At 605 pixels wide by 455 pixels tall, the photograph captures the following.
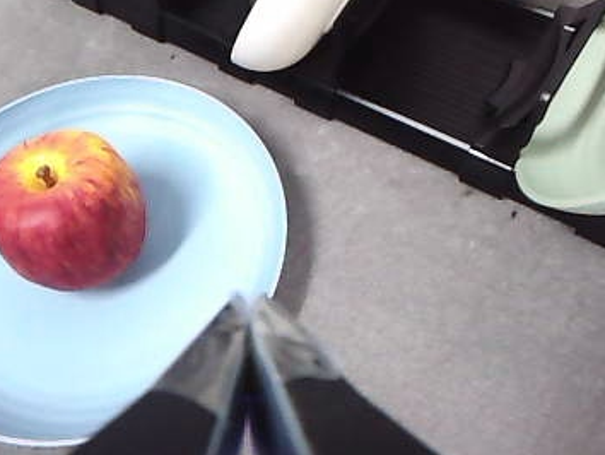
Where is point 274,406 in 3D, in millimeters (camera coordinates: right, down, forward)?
(-4, 23, 99)

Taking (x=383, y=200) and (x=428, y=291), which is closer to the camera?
(x=428, y=291)

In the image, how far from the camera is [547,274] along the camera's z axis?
0.375 meters

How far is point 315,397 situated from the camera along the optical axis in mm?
97

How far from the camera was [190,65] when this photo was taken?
0.452 m

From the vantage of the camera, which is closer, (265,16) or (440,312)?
(265,16)

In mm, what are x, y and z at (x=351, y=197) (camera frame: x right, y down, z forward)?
(25, -16, 402)

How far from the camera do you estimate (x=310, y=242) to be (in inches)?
15.40

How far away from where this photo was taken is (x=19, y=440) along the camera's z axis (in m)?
0.322

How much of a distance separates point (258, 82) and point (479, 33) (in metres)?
0.130

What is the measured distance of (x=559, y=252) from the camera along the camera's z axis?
381mm

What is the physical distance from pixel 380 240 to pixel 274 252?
0.183 feet

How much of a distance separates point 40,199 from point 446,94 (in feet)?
0.744

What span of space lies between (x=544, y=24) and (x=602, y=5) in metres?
0.061

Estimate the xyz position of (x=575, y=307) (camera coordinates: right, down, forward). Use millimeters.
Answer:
(124, 36, 366)

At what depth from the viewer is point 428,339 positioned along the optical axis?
36.3 cm

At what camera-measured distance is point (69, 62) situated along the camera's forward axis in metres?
0.457

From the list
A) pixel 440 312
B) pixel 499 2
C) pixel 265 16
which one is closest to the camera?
pixel 265 16

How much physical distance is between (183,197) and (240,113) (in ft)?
0.210

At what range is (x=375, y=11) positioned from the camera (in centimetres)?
42.6

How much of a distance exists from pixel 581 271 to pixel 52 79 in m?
0.311

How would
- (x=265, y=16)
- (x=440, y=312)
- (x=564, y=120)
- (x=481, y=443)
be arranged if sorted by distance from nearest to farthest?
(x=265, y=16) → (x=481, y=443) → (x=440, y=312) → (x=564, y=120)

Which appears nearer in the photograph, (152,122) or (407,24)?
(152,122)
